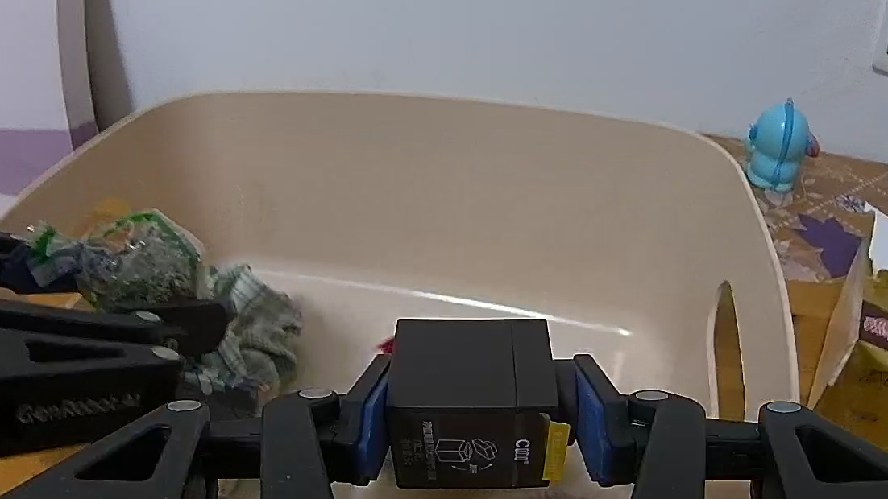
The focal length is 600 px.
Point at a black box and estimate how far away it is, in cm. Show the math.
Position in the image: (470, 386)
Edge pixels: (387, 403), (558, 403)
Size in the image = 558 - 387 = 171 px
True size: about 3.4 cm
Depth = focal length * true size / size in the image = 600 * 3.4 / 171 = 11.9 cm
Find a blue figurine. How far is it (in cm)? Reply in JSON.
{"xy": [779, 135], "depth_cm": 40.7}
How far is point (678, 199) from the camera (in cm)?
25.8
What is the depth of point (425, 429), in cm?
11.9
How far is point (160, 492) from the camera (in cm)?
6.1
